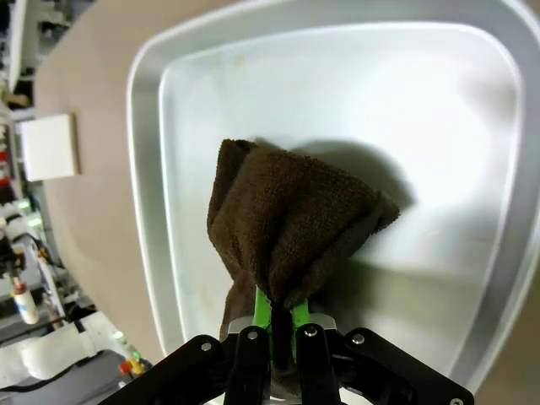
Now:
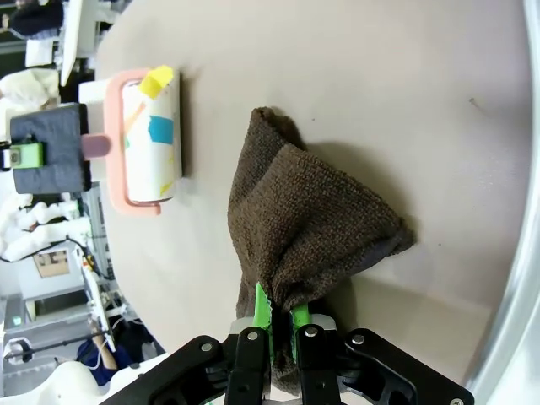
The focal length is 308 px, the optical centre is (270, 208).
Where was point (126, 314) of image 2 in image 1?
[80, 300]
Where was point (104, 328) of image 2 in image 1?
[61, 315]
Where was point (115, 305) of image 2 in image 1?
[69, 293]
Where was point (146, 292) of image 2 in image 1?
[75, 256]
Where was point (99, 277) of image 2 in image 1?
[53, 268]
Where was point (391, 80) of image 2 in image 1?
[126, 131]
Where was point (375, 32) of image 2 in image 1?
[122, 109]
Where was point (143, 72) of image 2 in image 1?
[53, 119]
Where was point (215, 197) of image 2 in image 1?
[92, 185]
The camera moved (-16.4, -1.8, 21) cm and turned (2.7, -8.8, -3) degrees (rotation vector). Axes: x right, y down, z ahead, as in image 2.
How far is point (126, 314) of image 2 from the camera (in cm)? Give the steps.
Match in image 1: (80, 300)
Lens distortion: too large to triangulate
Depth by eye ≈ 196.2 cm
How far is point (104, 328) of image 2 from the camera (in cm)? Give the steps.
Match in image 1: (61, 315)
Lens distortion: too large to triangulate
Depth by eye ≈ 183.7 cm
